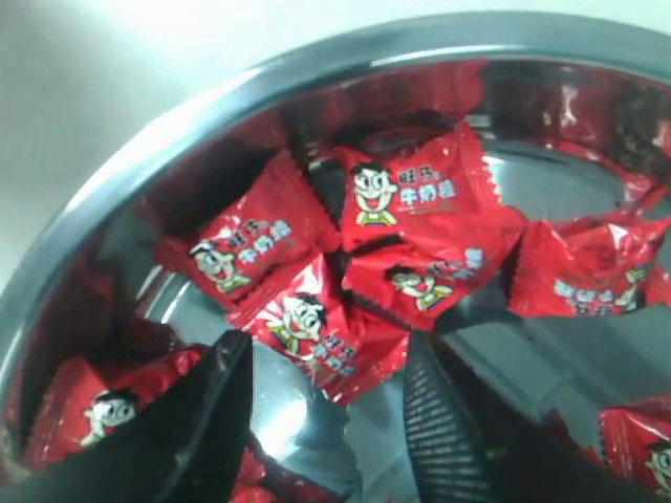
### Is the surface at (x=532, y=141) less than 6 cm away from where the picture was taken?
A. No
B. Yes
A

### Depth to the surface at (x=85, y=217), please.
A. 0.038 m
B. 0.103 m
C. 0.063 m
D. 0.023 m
B

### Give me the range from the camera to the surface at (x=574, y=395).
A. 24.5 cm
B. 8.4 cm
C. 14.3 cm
C

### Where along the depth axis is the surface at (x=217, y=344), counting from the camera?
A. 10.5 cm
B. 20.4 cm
A

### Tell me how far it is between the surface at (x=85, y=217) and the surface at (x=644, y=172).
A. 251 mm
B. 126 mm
B

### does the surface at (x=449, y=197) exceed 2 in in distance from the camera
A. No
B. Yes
B

